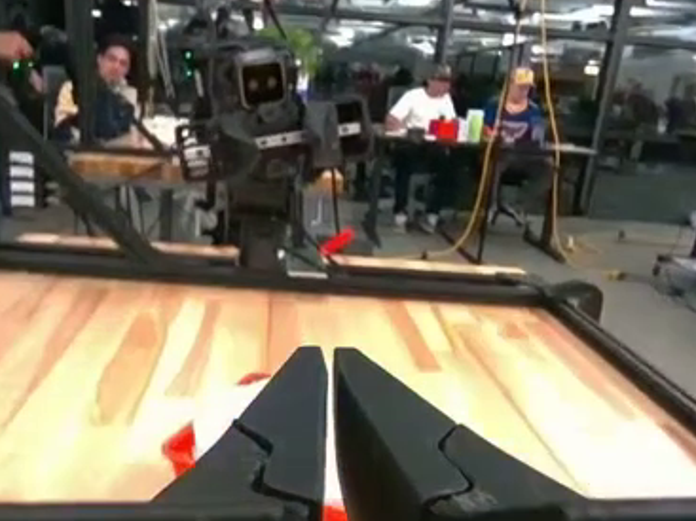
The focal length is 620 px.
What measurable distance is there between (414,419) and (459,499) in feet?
0.059

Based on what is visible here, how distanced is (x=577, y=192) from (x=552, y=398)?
4.393 metres

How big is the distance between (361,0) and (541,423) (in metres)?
4.292

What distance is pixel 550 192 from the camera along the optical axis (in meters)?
4.372

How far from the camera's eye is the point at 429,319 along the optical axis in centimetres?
71.4

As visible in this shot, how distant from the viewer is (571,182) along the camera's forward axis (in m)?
4.636

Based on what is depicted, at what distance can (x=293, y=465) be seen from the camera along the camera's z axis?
0.065 m

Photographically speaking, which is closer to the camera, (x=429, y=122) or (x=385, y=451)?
(x=385, y=451)

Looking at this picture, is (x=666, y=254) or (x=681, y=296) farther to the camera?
(x=666, y=254)

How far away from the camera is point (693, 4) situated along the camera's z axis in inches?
173.95

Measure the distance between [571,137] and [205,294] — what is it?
4.330m

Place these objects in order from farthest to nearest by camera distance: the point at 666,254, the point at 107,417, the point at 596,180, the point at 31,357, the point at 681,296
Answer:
the point at 596,180 > the point at 666,254 > the point at 681,296 > the point at 31,357 > the point at 107,417

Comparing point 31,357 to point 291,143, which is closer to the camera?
point 31,357

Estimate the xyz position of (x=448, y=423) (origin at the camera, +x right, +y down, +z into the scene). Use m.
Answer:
(0.012, 0.020, 0.077)

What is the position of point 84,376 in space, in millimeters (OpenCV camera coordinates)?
(-219, 96, 491)

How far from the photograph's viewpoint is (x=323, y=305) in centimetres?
71.8

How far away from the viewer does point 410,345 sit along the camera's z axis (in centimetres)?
63.5

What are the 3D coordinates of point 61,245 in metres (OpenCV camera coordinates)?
(-0.372, -0.020, 0.769)

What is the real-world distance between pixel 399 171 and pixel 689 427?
11.913ft

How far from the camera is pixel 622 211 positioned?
184.98 inches

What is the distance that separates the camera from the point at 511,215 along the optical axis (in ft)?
14.606

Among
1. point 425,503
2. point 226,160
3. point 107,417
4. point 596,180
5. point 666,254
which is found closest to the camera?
point 425,503

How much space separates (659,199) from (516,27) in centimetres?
160.4
